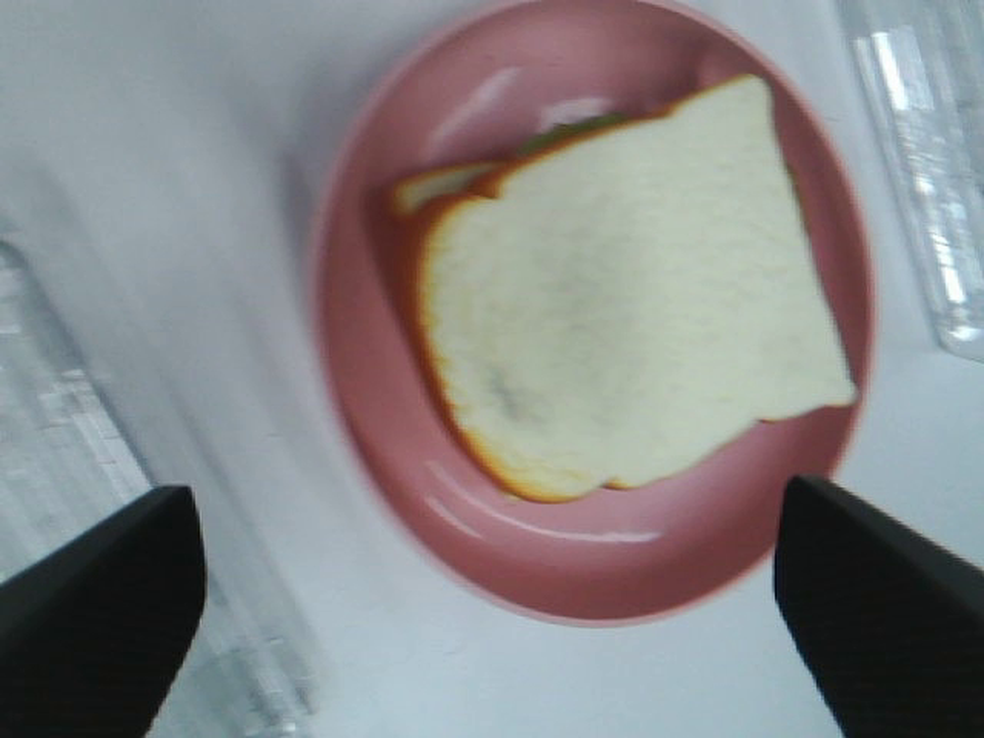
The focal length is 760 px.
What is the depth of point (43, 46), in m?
0.217
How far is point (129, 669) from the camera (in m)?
0.098
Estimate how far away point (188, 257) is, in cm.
23.5
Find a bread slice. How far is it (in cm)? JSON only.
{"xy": [620, 306], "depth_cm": 22.1}
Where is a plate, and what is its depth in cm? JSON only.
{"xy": [631, 554], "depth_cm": 28.7}
